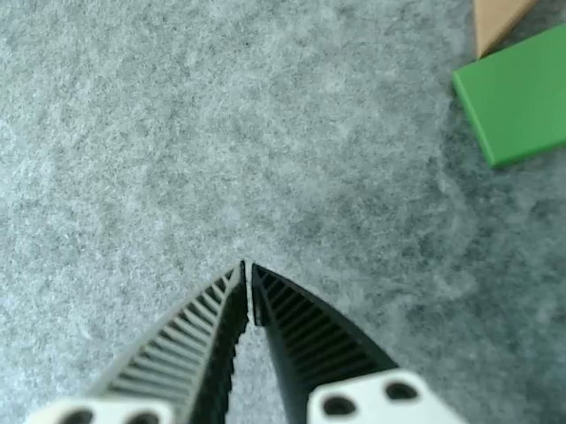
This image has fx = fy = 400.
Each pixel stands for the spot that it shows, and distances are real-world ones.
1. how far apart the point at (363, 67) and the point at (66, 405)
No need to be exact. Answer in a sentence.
The point at (363, 67) and the point at (66, 405) are 13 cm apart.
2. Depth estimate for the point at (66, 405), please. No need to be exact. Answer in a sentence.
From where the picture was taken, the point at (66, 405) is about 7 cm away.
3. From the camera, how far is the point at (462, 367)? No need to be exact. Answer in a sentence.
The camera is separated from the point at (462, 367) by 14 cm.
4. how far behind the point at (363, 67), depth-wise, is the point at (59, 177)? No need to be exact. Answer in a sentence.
The depth offset of the point at (59, 177) relative to the point at (363, 67) is 4 cm.
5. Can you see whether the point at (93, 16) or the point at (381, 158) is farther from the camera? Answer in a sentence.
Comparing the point at (93, 16) with the point at (381, 158), the object at greater depth is the point at (93, 16).
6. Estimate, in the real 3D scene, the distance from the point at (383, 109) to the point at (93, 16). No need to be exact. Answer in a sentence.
The point at (93, 16) lies at a distance from the point at (383, 109) of about 14 cm.
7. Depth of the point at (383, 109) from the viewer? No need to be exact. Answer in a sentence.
The picture puts the point at (383, 109) at a depth of 15 cm.
